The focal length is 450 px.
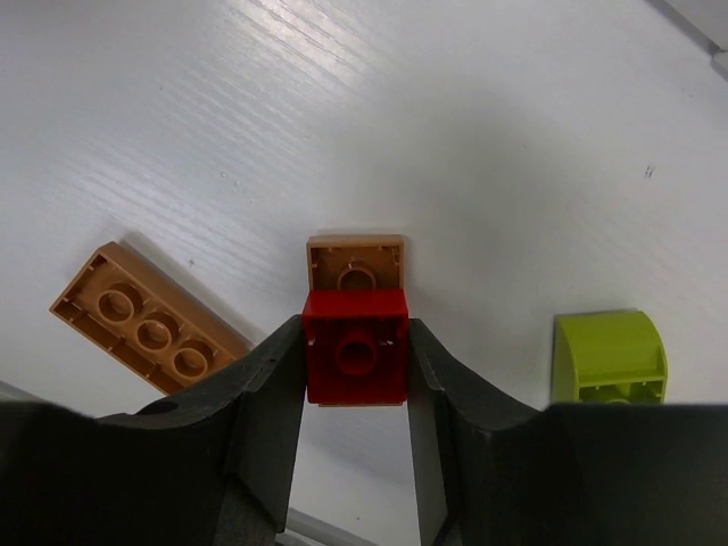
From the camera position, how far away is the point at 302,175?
5.84 inches

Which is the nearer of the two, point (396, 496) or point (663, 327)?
point (663, 327)

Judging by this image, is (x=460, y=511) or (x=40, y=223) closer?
(x=460, y=511)

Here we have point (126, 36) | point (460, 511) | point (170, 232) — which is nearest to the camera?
point (460, 511)

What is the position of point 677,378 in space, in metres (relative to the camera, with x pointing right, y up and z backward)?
(0.121, -0.043, -0.176)

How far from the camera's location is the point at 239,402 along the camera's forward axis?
7.9 cm

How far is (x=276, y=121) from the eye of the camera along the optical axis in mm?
142

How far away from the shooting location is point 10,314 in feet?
0.543

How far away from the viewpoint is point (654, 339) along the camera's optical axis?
0.153 m

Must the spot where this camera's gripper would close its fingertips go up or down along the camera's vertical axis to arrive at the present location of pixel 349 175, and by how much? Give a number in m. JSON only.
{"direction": "up", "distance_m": 0.050}

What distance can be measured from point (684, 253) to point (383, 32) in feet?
0.422

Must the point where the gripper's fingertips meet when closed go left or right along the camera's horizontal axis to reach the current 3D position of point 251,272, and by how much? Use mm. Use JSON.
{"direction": "left", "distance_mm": 38}

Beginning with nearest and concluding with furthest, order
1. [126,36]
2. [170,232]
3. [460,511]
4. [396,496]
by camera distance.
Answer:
[460,511] < [126,36] < [170,232] < [396,496]

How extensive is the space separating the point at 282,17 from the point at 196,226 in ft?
0.239

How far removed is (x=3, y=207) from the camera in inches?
5.96

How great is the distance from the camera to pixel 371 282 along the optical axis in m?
0.153

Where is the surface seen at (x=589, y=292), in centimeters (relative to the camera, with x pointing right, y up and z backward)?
(7.9, -0.8, -16.3)

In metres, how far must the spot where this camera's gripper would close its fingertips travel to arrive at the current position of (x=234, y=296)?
0.048

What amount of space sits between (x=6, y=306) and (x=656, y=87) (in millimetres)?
238

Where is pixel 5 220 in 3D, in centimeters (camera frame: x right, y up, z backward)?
(-12.8, 1.7, -15.3)

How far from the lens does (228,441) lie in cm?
6.9

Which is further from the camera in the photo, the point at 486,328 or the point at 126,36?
the point at 486,328

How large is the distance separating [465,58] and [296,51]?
0.170 feet

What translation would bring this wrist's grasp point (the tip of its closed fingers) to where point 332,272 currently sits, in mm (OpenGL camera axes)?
(-8, 18, -4)

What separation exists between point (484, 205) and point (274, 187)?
7.1 cm

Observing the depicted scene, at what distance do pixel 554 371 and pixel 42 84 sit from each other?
201 millimetres

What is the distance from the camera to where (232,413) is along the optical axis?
0.073 meters
